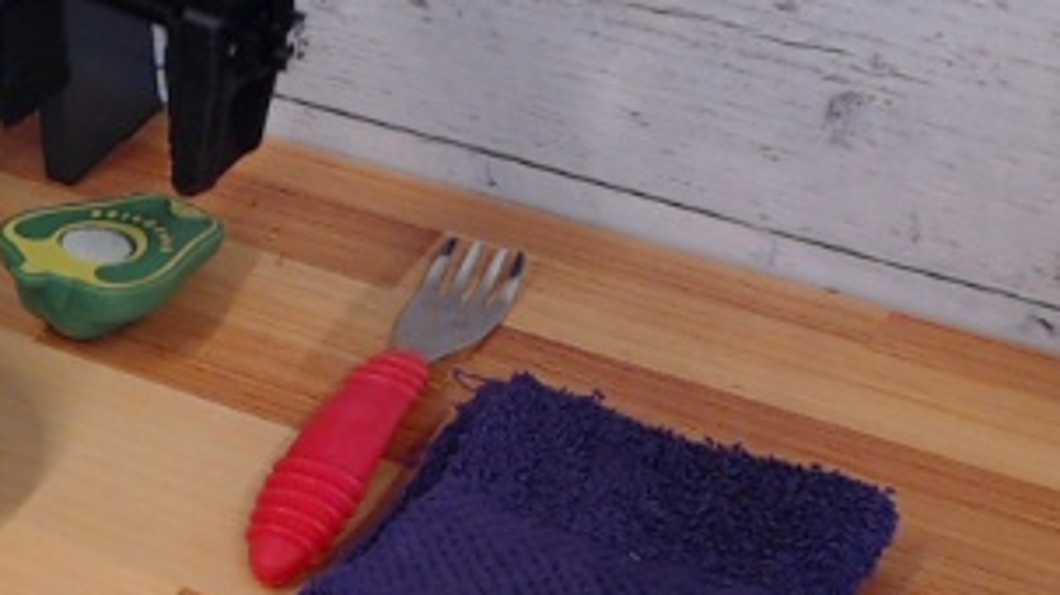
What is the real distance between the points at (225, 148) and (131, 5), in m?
0.040
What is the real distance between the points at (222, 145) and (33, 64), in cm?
6.4
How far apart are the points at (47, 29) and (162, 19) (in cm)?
5.1
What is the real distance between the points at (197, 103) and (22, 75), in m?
0.063
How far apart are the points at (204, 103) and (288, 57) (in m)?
0.022
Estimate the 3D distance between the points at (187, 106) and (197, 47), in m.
0.017
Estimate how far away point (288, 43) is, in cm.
47.7
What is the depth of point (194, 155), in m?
0.498
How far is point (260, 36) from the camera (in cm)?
47.6
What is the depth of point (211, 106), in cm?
48.4
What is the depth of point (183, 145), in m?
0.497
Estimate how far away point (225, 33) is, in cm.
47.1
